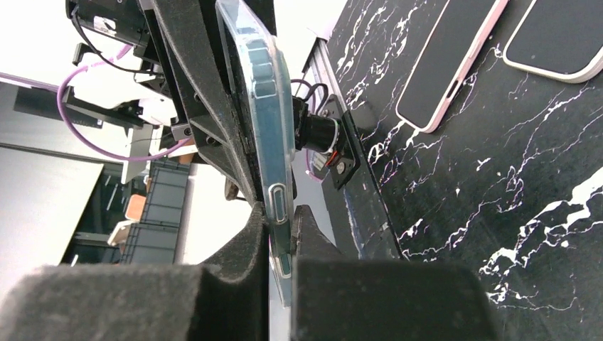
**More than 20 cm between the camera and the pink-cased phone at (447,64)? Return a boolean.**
true

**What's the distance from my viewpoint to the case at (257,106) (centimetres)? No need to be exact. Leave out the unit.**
9

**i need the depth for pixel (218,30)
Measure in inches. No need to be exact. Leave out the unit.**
6

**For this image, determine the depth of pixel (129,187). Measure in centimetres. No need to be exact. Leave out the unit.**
283

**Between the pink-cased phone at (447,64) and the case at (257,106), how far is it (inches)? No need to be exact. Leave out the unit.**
12

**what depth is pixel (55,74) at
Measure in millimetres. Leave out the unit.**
709

